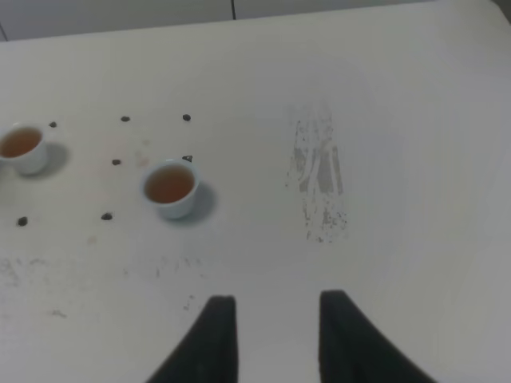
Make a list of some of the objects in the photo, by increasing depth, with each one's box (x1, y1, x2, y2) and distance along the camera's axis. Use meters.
small white cup: [141, 159, 200, 219]; 0.439 m
small white cup: [0, 123, 48, 176]; 0.505 m

